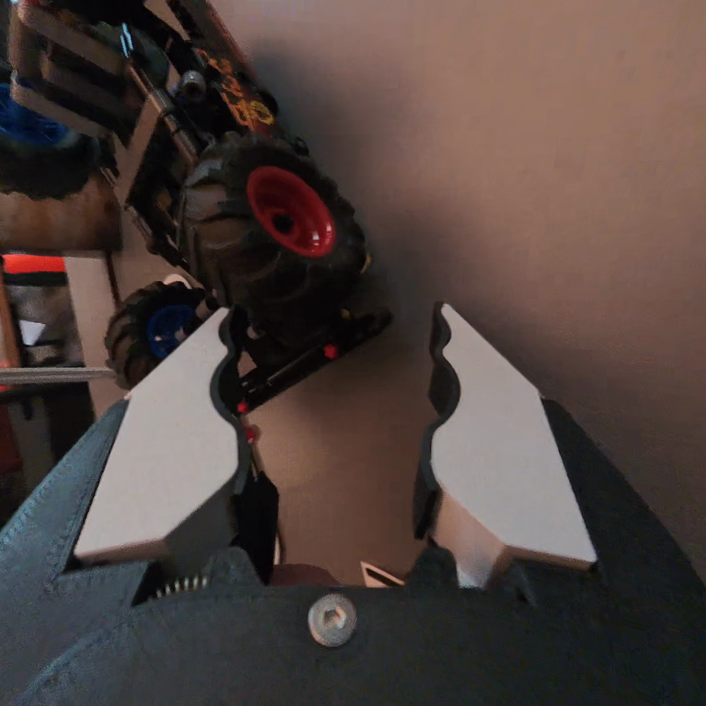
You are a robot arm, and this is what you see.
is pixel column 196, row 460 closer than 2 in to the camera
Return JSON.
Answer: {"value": false}
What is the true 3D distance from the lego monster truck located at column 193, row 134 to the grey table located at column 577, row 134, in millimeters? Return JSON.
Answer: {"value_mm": 122}
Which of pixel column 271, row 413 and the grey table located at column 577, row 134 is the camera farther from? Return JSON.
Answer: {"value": "pixel column 271, row 413"}
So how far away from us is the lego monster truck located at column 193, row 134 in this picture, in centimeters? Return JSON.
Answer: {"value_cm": 13.3}
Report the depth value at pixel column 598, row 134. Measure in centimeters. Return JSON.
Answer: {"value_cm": 11.3}
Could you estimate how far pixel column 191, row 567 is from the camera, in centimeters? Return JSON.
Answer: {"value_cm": 6.5}
